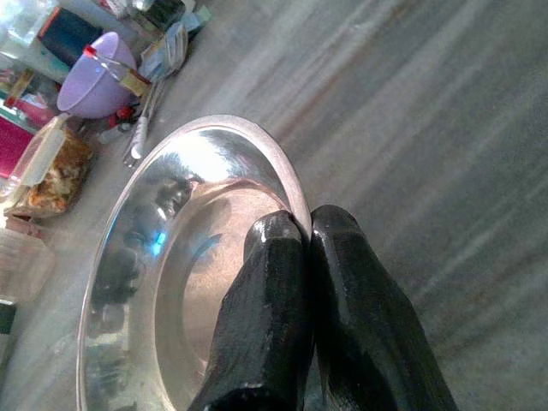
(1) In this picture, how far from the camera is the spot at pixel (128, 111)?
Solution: 46.5 centimetres
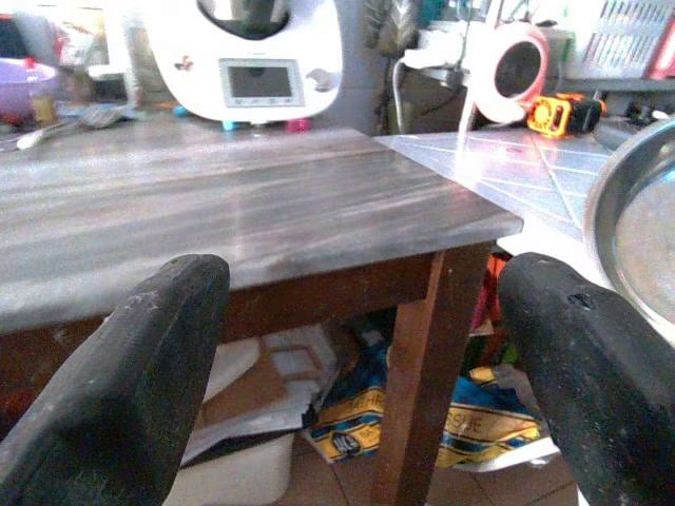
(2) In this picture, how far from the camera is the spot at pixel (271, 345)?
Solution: 87.3 centimetres
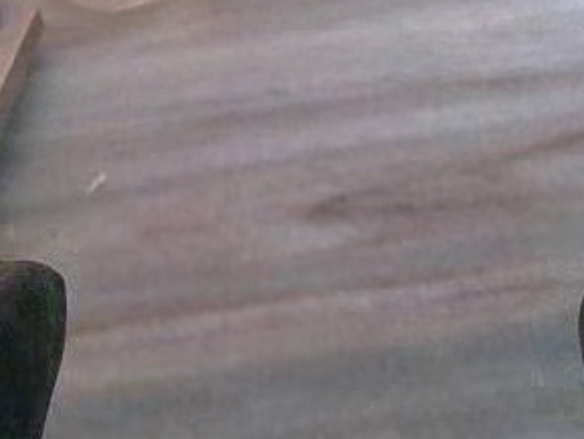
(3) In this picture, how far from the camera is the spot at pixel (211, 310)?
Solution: 20.4 centimetres
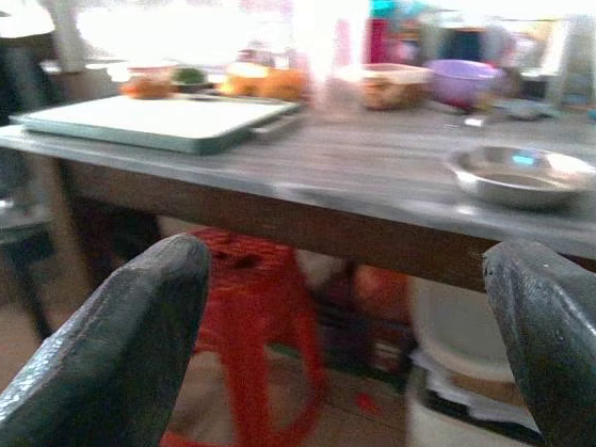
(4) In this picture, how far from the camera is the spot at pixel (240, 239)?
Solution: 88.3 centimetres
